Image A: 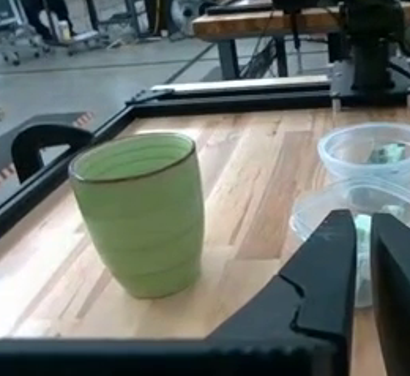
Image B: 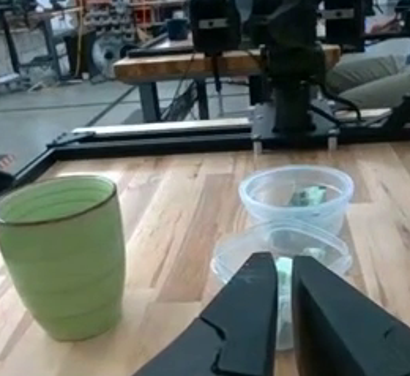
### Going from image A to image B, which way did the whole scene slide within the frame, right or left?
left

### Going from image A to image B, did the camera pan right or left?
right

